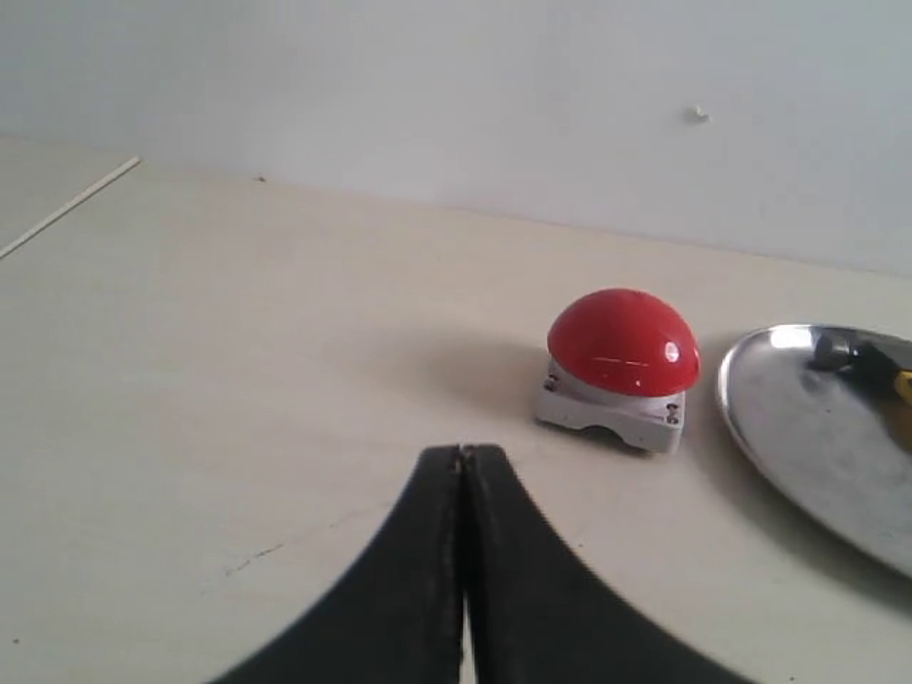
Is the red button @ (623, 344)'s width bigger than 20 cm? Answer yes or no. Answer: no
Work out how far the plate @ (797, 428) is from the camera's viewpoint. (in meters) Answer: The camera is 0.435 m from the plate @ (797, 428).
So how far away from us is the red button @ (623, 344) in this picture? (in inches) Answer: About 13.9 in from the camera.
